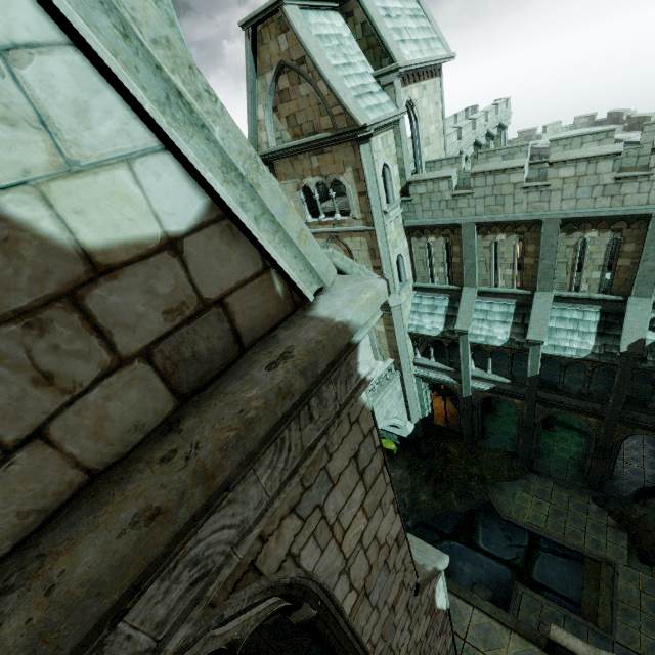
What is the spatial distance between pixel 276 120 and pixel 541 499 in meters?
23.8

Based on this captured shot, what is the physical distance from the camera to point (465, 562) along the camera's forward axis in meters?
16.8

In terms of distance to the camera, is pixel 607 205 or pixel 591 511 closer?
pixel 607 205

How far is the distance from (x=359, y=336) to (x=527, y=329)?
16329 millimetres

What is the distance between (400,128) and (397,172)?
71.8 inches

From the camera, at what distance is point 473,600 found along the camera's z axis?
10.5 meters

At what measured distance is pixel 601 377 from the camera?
17031 millimetres

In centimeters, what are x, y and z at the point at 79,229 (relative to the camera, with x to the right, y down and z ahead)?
(-87, -34, 115)

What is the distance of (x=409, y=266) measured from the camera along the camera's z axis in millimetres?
18297

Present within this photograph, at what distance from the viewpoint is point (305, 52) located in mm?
12016

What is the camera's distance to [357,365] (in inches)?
92.4

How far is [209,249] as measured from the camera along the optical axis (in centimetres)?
155

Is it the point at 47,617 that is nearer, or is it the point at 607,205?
the point at 47,617

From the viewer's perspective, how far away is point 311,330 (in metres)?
1.85

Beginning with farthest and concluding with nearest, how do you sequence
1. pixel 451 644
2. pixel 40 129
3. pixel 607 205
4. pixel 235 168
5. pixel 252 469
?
pixel 607 205 → pixel 451 644 → pixel 252 469 → pixel 235 168 → pixel 40 129

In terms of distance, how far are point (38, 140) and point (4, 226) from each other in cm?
29

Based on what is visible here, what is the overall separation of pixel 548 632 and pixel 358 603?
9.20m

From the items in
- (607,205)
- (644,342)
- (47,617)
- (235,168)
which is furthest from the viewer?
(644,342)

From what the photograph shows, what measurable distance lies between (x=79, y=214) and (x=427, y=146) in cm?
2025

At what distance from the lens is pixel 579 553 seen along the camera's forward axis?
15.8 meters

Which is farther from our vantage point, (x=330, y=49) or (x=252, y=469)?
(x=330, y=49)

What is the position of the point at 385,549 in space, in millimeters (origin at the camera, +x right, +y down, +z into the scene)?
(691, 2647, 3912)

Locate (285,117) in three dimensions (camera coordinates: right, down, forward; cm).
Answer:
(-191, -944, 1470)
